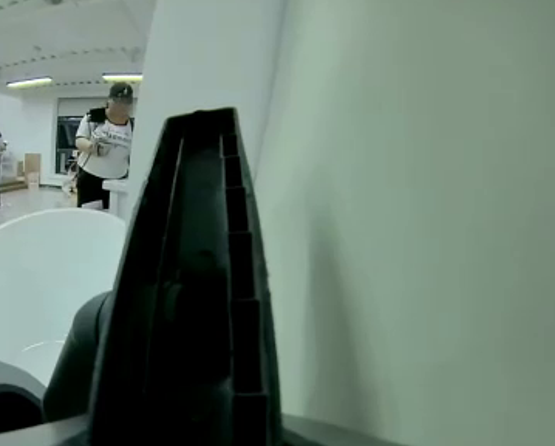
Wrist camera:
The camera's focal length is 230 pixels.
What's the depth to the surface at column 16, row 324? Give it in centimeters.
47.5 cm
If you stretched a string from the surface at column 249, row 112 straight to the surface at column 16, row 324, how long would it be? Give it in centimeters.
111.7 cm
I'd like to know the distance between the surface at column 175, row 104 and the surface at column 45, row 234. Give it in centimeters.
91.6 cm
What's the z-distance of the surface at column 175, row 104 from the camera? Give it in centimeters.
33.1 cm
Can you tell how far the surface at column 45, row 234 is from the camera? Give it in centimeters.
68.5 cm
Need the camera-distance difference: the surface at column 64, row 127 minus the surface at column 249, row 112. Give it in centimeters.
415.9 cm
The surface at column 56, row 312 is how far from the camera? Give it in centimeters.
62.9 cm
